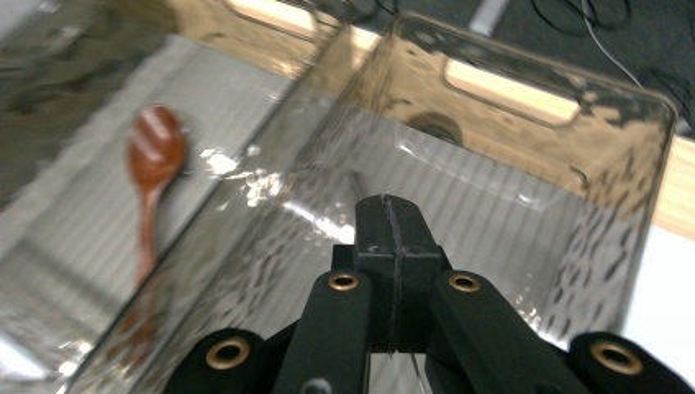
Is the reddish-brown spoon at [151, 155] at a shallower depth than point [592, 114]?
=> no
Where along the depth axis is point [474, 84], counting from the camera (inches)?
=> 8.9in from the camera.
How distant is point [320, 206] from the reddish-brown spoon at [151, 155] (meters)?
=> The distance is about 0.123m.
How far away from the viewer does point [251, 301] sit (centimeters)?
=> That's 21.7cm.
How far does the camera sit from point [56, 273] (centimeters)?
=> I'd say 23.6cm.
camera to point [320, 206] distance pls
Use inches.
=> Point [320, 206] sits about 9.6in away.
